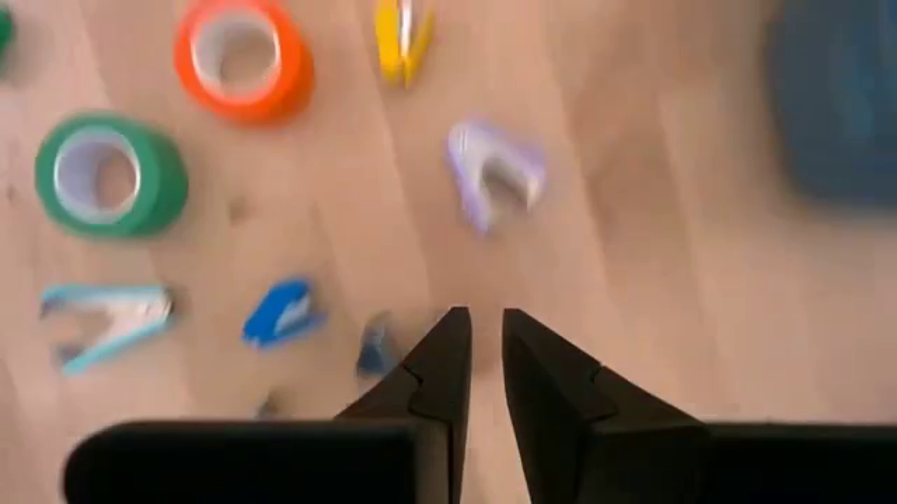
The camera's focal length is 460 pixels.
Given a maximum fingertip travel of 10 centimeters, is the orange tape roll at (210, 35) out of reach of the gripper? Yes.
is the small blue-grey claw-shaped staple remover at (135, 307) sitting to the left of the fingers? Yes.
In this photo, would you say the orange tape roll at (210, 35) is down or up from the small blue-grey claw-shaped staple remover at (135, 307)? Up.
